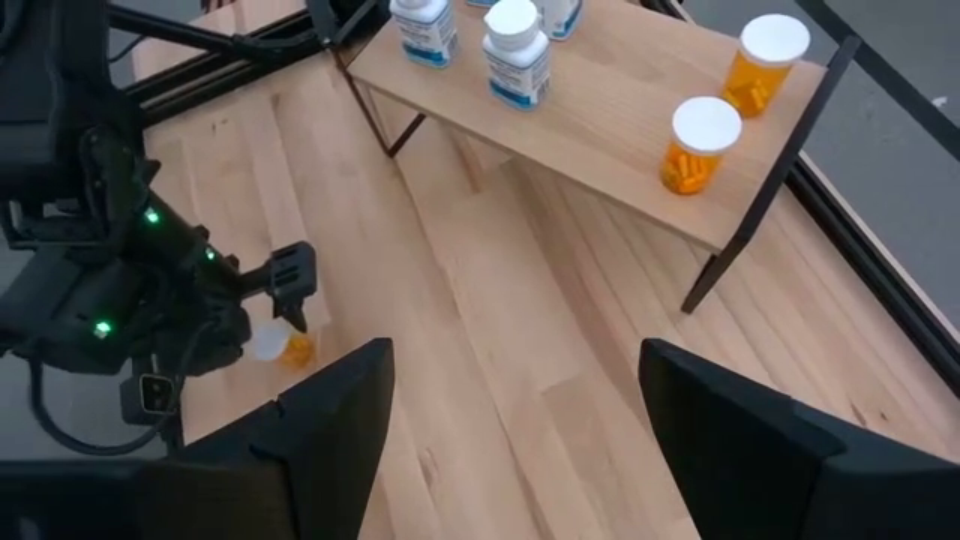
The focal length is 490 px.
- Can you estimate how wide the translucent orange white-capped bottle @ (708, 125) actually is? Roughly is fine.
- 4 centimetres
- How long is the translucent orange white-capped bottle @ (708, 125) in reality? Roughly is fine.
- 7 centimetres
